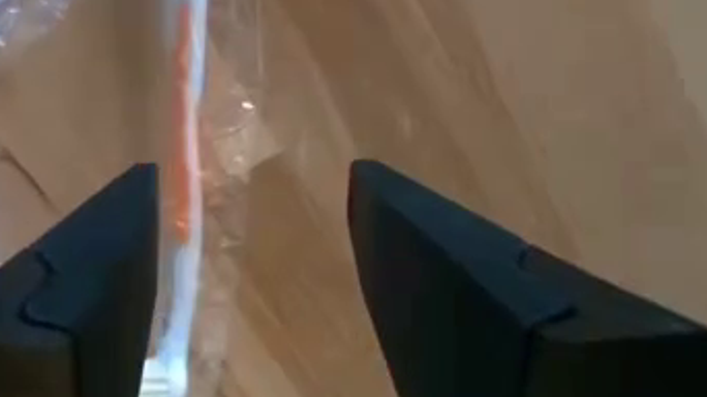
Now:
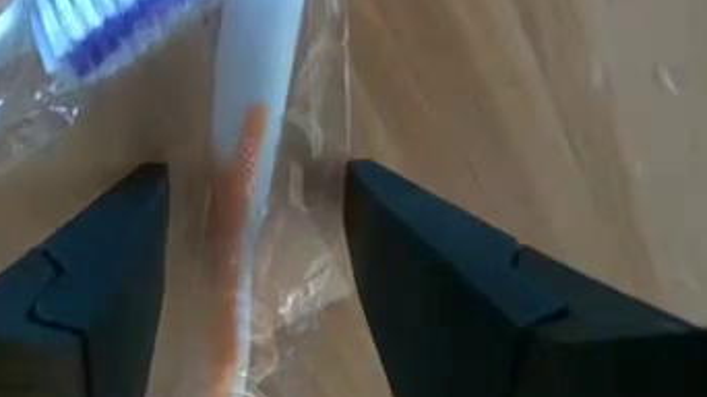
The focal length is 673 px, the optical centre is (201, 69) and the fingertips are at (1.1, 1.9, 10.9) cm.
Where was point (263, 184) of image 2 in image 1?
[195, 57]
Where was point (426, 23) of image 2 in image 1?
out of view
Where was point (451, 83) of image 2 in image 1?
out of view
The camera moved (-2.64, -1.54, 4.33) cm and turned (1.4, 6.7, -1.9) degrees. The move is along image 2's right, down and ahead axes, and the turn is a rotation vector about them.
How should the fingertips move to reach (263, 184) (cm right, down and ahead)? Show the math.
Same point in image 1: (195, 57)
Lens distortion: small
Corrected for the turn = (195, 57) rotated by (-1.4, -6.7, 1.9) degrees = (116, 72)
Shift in x = 116 - 263 = -147 px
Pixels from centre = 116 - 201 = -85 px
Depth = (focal length · move right - pixels from centre · move ahead) / shift = (673 · (-2.64) - (-85) · 4.33) / (-147) = (-1776.72 - (-368.05)) / (-147) = -1408.67 / (-147) = 9.6 cm
Right of the camera = (x - centre x) · depth / focal length = (263 - 201) · 9.6 / 673 = 0.9 cm
Down from the camera = (y - centre y) · depth / focal length = (184 - 69) · 9.6 / 673 = 1.6 cm
Offset = (right, down, depth) - fingertips = (0.9, 1.6, 9.6) - (1.1, 1.9, 10.9) = (-0.2, -0.3, -1.3) cm
Between the fingers? yes
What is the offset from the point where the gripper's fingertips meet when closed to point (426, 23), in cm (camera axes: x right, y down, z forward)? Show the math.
Same point in image 1: out of view, so can't triangulate
Estimated depth ≈ 10.2 cm
Right of the camera = (x - centre x) · depth / focal length = (426 - 201) · 10.2 / 673 = 3.4 cm
Down from the camera = (y - centre y) · depth / focal length = (23 - 69) · 10.2 / 673 = -0.7 cm
Offset = (right, down, depth) - fingertips = (3.4, -0.7, 10.2) - (1.1, 1.9, 10.9) = (2.3, -2.6, -0.7) cm
Between the fingers? no
